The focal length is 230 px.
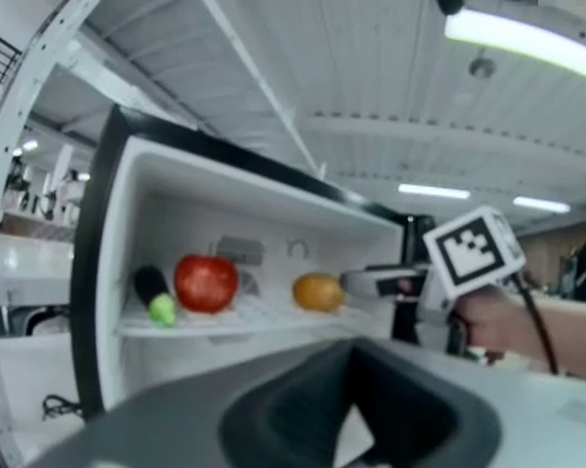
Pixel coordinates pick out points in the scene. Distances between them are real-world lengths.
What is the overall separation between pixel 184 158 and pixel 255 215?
0.803ft

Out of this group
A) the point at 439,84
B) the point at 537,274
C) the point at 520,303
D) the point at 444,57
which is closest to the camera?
the point at 520,303

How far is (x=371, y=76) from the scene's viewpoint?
6.017 feet

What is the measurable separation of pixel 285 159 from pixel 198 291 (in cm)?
162.5

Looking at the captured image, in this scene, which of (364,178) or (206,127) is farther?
(364,178)

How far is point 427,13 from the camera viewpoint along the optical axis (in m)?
1.03

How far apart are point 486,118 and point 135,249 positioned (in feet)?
9.85

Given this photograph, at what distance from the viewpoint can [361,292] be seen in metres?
0.25

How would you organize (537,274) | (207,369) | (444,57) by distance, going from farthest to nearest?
(537,274)
(444,57)
(207,369)

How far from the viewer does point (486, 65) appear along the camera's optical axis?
94.0cm

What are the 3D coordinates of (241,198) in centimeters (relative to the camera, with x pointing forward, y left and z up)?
(29.9, 6.5, 4.4)

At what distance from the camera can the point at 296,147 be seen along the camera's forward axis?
1.49m

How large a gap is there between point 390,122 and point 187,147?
9.275ft

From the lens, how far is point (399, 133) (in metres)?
2.42

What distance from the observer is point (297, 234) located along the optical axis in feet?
1.62

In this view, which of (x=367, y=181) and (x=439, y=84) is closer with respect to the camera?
(x=439, y=84)

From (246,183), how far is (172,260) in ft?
0.74

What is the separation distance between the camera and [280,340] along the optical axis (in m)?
0.48

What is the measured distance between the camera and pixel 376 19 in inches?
48.43

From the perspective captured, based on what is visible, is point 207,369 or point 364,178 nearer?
point 207,369

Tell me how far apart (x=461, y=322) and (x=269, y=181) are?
24.2 cm

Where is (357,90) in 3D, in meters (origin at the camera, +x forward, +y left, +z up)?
(2.088, -0.611, 1.492)

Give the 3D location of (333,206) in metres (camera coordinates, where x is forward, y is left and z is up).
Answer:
(0.279, -0.048, 0.034)
